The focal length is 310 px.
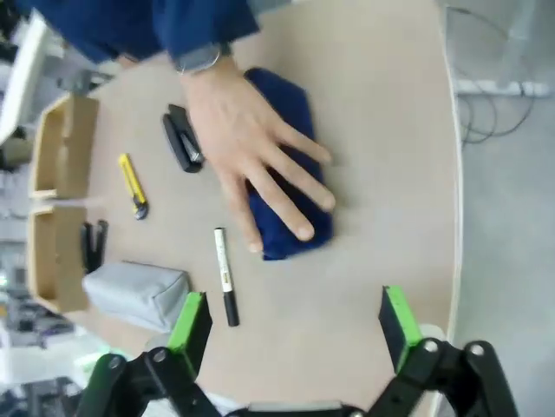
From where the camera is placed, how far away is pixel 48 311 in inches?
76.83

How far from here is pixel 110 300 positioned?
0.441 meters

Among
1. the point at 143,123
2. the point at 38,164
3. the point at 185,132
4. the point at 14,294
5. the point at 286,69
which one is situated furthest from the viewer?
the point at 14,294

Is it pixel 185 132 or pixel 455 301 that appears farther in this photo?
pixel 185 132

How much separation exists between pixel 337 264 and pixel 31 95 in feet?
6.017

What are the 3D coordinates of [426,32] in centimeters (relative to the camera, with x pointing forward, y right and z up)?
(30.8, 18.1, 22.1)

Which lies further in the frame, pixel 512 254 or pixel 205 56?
pixel 512 254

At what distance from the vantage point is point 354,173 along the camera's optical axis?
0.345 meters

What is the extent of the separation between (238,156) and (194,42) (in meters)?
0.126

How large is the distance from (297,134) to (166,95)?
0.331m

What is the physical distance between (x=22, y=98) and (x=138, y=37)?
1314mm

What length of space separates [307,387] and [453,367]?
1.051ft

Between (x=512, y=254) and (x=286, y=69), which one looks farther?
(x=512, y=254)

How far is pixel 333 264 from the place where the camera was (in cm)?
35.0

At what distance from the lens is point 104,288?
440 mm

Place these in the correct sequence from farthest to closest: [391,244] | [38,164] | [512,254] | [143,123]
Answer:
[512,254] → [38,164] → [143,123] → [391,244]

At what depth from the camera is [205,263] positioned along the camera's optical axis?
0.442 m

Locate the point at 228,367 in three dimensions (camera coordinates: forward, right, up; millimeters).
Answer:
(414, -73, -225)

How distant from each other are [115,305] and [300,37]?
0.494m

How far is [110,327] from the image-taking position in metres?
0.571

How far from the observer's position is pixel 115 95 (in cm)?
60.7

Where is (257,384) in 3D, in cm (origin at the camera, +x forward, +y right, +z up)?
(38.8, -2.8, -23.7)

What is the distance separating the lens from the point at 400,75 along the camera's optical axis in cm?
32.3
